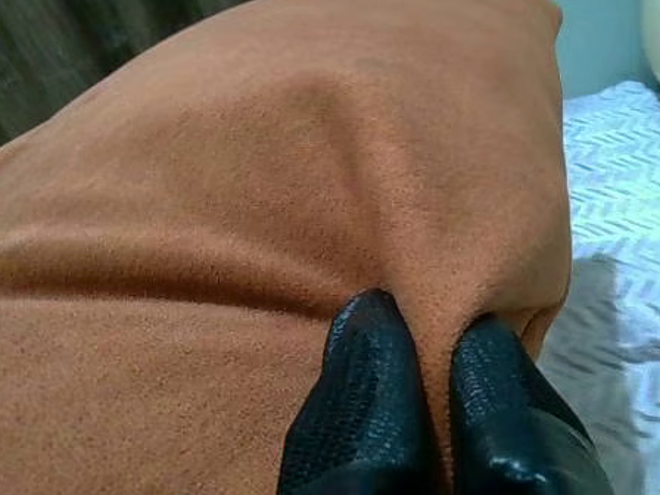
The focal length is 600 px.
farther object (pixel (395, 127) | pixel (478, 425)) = pixel (395, 127)
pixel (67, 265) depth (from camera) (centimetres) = 11.9
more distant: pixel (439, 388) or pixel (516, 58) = pixel (516, 58)
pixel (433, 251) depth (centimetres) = 9.1
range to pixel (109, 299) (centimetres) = 11.3
